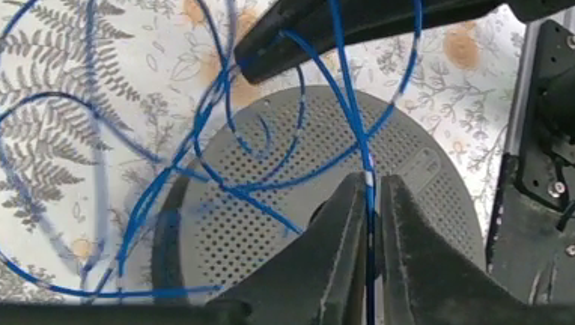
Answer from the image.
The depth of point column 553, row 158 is 21.9 in.
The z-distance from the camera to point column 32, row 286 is 15.0 in.
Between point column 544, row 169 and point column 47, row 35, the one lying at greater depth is point column 544, row 169.
